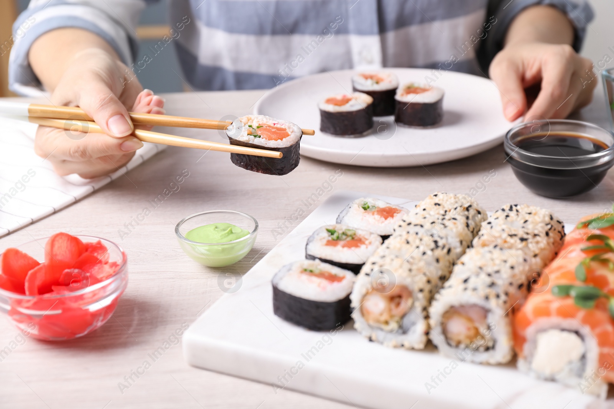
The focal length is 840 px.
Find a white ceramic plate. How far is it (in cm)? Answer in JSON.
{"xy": [385, 136], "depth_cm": 77.3}
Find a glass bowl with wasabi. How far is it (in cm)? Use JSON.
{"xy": [217, 237], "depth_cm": 58.8}
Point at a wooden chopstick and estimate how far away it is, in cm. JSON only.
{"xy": [133, 116], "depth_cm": 63.9}
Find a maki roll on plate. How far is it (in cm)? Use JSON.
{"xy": [312, 294], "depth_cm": 51.2}
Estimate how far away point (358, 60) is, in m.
0.940
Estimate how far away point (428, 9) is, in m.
0.923
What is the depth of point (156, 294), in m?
0.564
